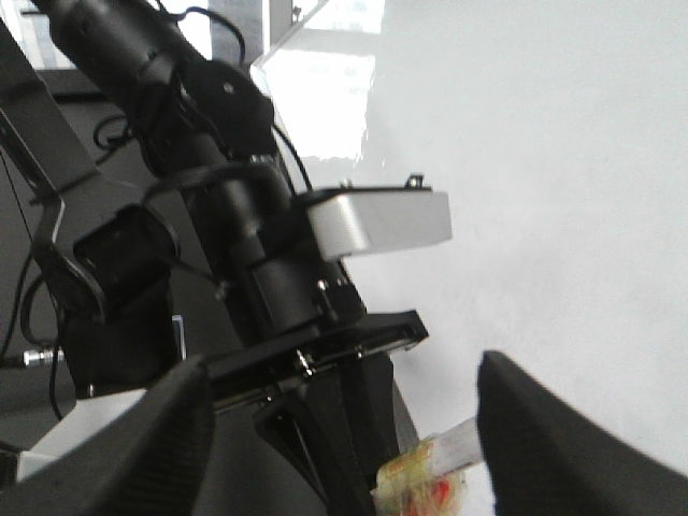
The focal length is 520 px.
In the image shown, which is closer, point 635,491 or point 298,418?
point 635,491

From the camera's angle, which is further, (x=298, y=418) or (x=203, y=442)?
(x=298, y=418)

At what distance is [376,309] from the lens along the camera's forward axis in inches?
17.43

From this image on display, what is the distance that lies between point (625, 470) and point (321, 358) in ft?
0.552

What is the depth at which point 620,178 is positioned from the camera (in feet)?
1.177

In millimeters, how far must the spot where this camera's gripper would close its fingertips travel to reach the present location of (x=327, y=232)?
95

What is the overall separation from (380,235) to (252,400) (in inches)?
3.72

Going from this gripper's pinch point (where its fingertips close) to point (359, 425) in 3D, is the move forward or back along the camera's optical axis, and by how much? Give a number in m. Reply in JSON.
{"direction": "forward", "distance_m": 0.116}

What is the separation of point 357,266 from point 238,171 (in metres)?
0.236

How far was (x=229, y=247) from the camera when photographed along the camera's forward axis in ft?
0.834

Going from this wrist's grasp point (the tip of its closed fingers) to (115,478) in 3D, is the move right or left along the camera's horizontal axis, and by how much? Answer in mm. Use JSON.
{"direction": "left", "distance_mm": 31}

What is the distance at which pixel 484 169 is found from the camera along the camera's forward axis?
44.3 centimetres

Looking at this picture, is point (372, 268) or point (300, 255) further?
point (372, 268)

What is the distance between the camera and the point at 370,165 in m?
0.549

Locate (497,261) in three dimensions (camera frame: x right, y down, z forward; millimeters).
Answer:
(110, 11, 389)

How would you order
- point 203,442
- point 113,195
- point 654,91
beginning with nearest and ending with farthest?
point 203,442 → point 654,91 → point 113,195

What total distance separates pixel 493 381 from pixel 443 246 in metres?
0.333

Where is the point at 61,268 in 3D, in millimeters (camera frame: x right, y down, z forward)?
(-214, 16, 396)

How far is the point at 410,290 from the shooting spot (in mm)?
428

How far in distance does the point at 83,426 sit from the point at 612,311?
43.8 centimetres

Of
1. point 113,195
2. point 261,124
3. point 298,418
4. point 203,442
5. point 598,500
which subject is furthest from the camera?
point 113,195

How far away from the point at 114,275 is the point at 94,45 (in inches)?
7.59

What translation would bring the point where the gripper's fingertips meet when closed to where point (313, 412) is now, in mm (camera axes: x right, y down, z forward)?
(-16, 39, 110)

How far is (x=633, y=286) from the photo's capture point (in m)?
0.319

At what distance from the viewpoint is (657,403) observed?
28.0cm

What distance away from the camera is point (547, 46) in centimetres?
46.4

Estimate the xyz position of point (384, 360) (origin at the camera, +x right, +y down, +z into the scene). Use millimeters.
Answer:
(18, 55, 256)
